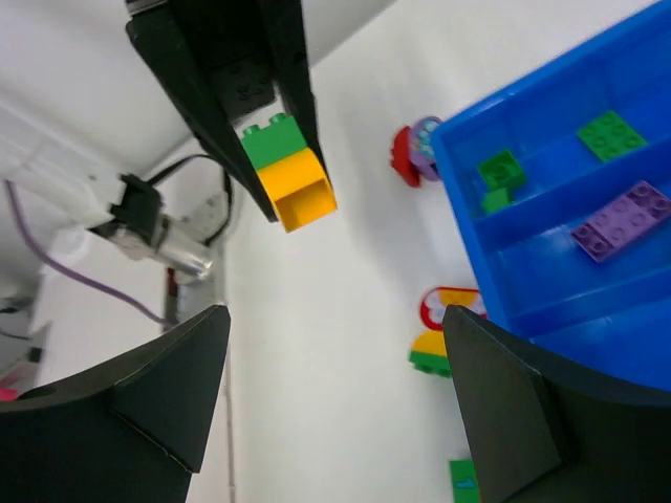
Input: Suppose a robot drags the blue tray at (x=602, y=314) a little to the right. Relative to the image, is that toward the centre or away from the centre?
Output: Away from the centre
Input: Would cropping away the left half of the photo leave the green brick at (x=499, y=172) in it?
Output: Yes
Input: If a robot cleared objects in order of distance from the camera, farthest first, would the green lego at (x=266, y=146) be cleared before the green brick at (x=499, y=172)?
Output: No
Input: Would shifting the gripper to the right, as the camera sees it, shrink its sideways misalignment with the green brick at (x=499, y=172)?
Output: Yes
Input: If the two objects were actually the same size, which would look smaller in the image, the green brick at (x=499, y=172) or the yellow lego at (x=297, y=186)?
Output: The green brick
